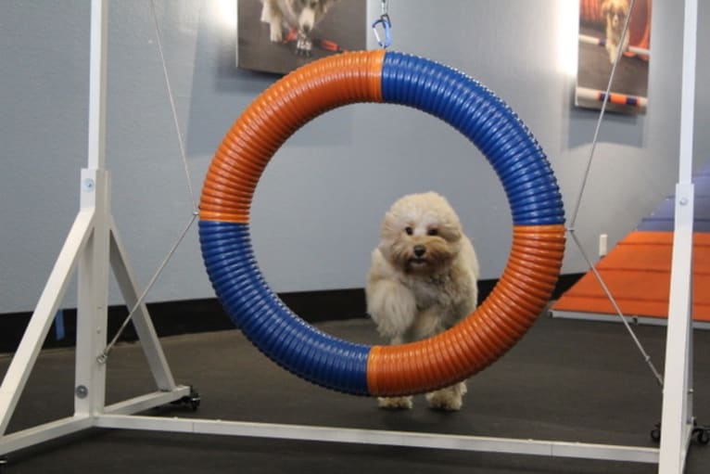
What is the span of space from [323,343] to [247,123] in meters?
0.59

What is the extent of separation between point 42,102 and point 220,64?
3.11 feet

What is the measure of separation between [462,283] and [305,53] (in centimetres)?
218

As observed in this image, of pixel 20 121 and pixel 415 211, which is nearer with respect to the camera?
pixel 415 211

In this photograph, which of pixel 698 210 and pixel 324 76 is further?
pixel 698 210

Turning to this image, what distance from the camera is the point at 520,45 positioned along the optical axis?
6.03 meters

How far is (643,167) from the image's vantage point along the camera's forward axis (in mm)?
7402

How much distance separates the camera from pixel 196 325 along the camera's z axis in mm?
4465

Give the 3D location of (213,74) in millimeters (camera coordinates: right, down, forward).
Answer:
(-665, -763, 4438)

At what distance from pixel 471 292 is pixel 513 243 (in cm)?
68

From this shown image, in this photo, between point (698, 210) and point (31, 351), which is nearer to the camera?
point (31, 351)

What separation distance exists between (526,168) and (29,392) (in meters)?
1.78

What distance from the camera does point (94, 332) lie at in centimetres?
258

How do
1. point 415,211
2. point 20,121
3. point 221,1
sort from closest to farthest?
point 415,211, point 20,121, point 221,1

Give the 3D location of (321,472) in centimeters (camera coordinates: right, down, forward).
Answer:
(-8, 54, 216)

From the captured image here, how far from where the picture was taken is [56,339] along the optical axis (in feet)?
12.8

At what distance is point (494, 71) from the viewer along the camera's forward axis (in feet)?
19.1

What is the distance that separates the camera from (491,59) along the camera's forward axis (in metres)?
5.81

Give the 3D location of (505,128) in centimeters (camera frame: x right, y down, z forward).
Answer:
(36, -26, 223)

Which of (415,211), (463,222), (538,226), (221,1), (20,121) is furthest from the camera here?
(463,222)

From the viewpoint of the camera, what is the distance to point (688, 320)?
213 centimetres

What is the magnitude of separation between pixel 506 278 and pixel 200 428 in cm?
87

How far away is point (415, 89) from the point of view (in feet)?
7.54
